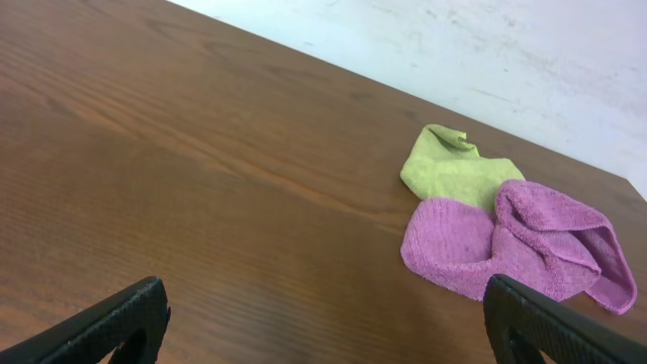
Aligning the TCP with the purple cloth at column 505, row 249 requires a shift to the right.
The horizontal offset in the image from the tool tip to the green cloth at column 455, row 171 is 16 cm right.
